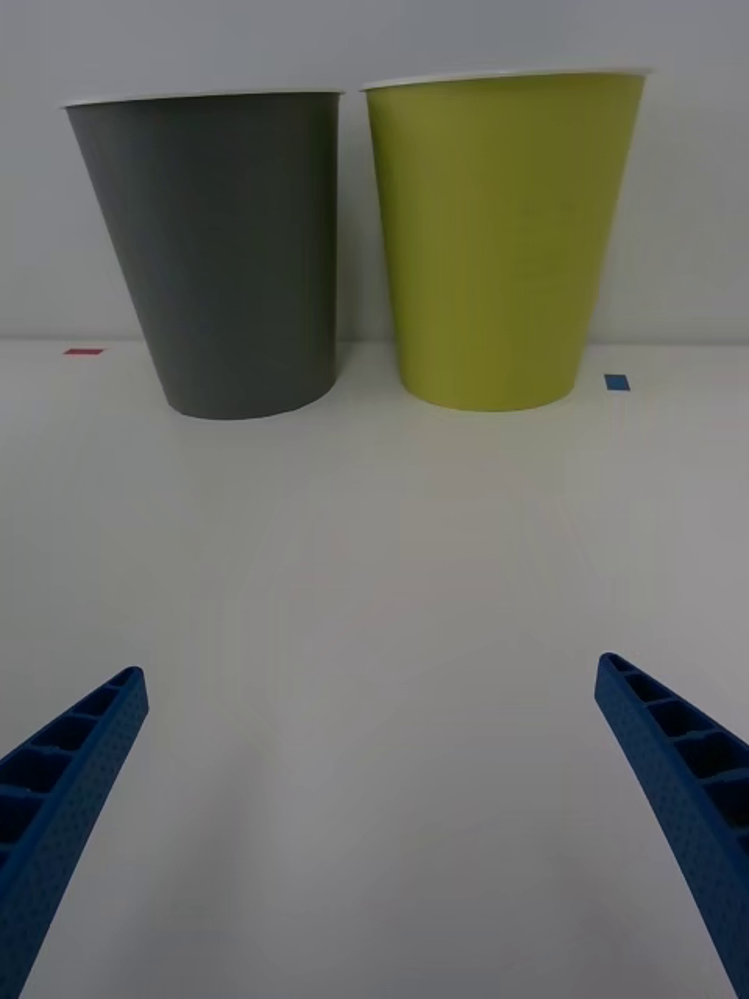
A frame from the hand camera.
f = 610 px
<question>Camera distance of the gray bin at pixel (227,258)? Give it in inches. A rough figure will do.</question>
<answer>17 in.</answer>
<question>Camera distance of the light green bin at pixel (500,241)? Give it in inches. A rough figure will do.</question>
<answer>17 in.</answer>
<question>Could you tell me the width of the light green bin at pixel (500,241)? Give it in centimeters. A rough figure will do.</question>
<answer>17 cm.</answer>
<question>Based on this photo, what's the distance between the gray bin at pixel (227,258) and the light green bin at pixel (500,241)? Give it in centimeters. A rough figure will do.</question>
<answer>19 cm.</answer>
